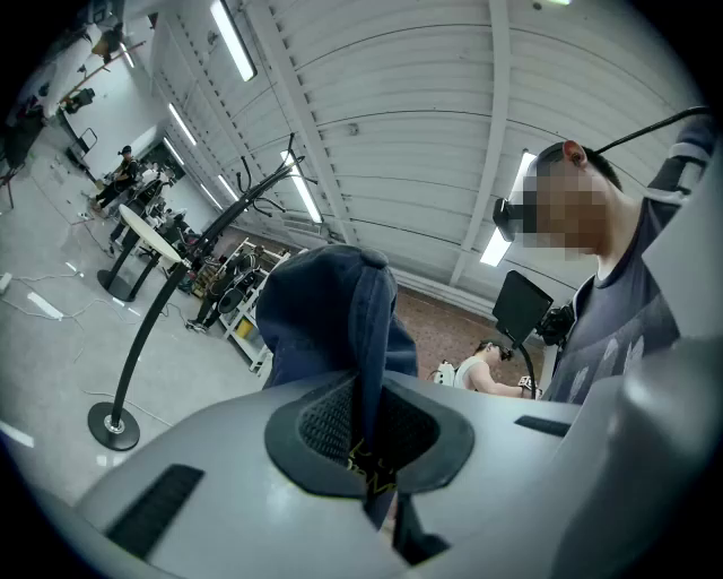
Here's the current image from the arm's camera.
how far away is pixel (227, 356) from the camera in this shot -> about 216.3 cm
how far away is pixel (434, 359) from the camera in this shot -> about 230.6 cm
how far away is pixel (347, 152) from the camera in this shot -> about 173.3 cm
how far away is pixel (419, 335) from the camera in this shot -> about 252.7 cm
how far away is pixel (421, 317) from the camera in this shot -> about 266.8 cm
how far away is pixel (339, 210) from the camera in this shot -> about 253.6 cm
